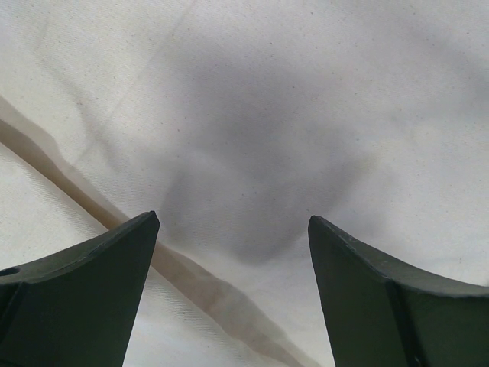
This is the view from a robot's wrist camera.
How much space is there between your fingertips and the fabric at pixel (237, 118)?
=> 5.1 centimetres
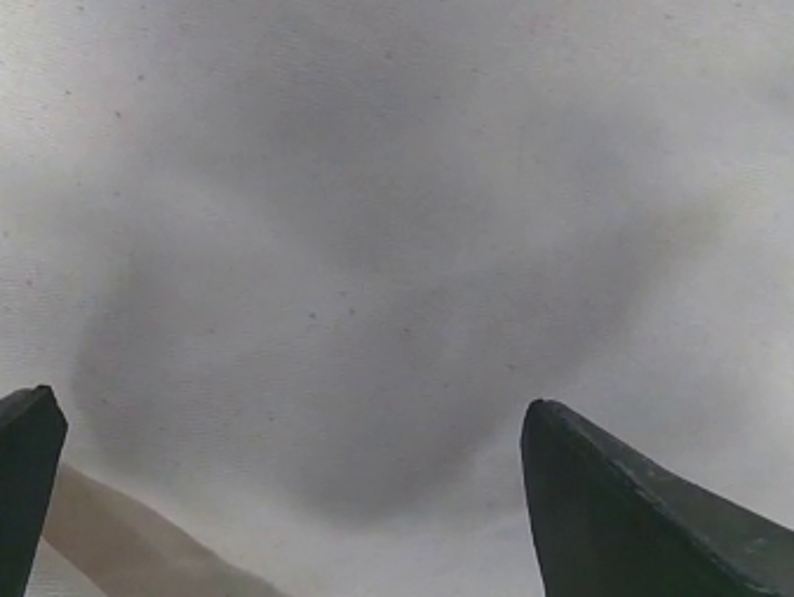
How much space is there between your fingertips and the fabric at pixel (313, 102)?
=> 5.2 centimetres
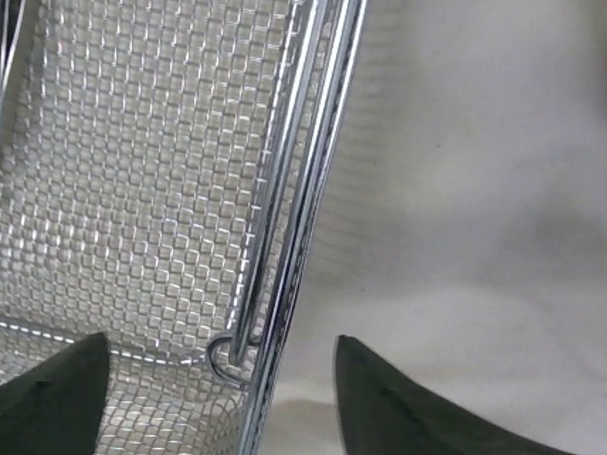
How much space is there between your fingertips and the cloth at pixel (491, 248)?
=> 11.1 centimetres
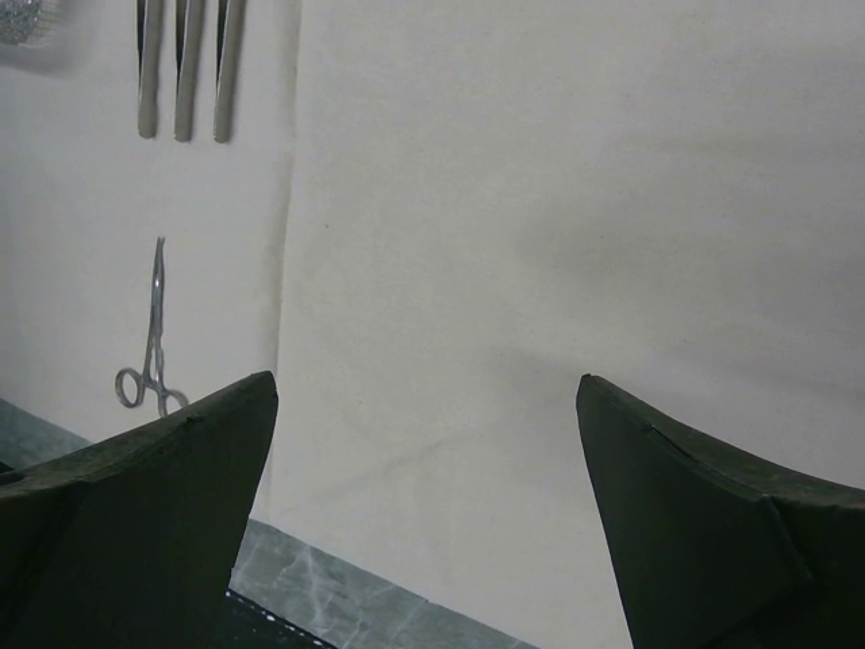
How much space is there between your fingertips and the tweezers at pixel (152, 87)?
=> 26.4 centimetres
